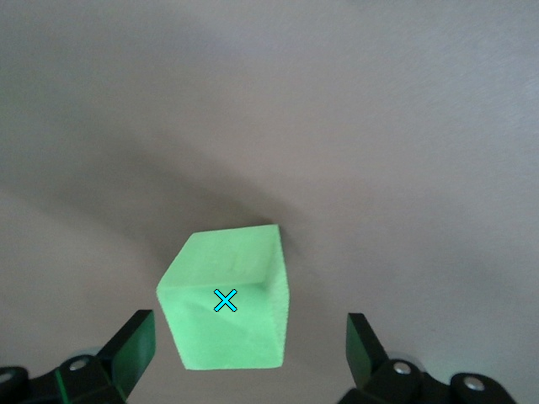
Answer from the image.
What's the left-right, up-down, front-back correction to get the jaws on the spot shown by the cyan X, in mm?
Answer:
12 mm left, 17 mm up and 7 mm back
